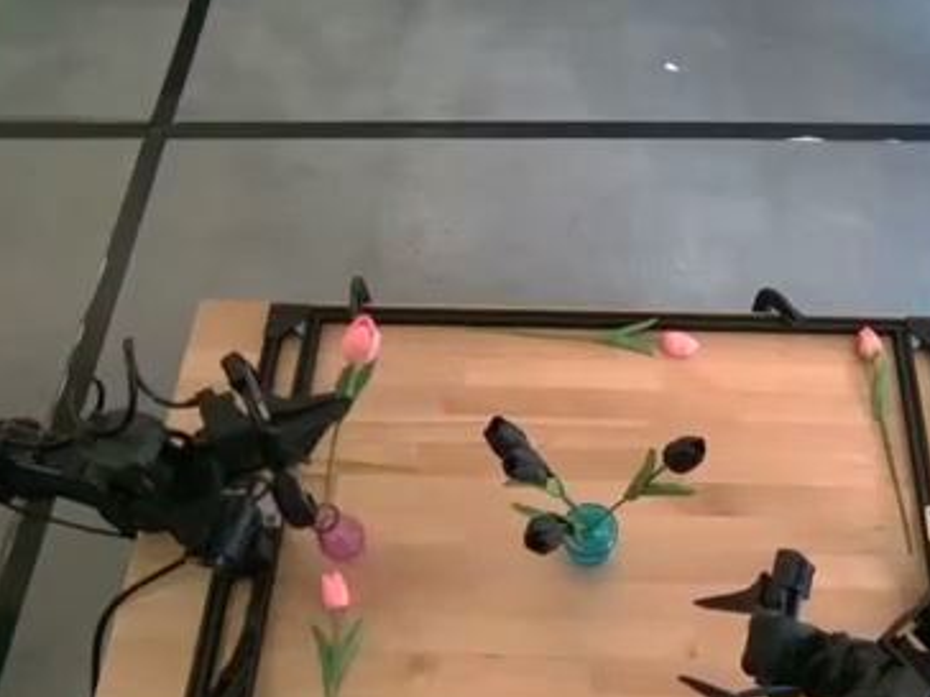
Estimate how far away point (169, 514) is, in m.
0.779
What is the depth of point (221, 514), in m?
0.927
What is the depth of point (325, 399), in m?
0.805
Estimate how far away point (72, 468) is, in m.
0.790
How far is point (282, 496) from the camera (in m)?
0.754
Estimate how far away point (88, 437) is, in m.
0.704
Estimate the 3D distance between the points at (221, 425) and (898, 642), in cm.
59.0
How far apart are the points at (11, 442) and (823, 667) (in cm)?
83.1
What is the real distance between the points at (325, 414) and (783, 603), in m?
0.467
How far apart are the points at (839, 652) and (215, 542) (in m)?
0.677
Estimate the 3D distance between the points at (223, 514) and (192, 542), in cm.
4.4
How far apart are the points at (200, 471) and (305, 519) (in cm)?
10.7
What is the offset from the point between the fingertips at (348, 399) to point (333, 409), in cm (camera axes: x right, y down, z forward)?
-1.2, 1.1, -1.2
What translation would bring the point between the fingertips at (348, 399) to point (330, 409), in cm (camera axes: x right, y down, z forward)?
-1.4, 1.1, -1.2
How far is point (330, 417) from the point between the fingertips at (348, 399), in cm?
2.6
